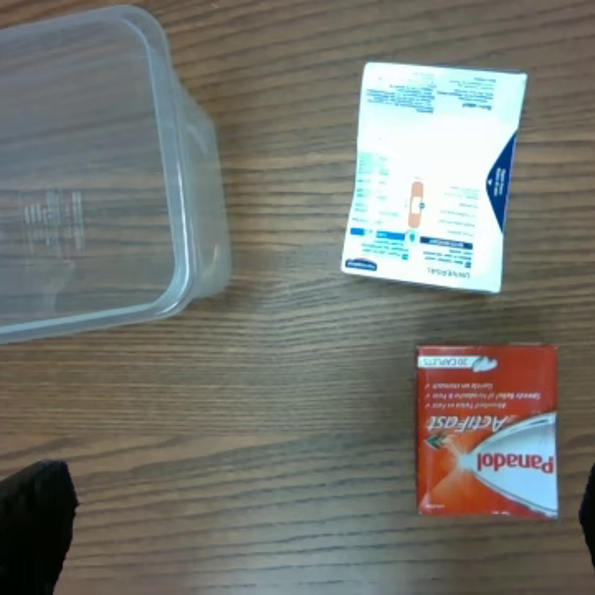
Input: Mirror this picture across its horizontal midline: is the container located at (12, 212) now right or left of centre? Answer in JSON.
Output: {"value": "left"}
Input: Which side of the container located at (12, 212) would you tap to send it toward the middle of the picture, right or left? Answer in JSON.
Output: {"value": "left"}
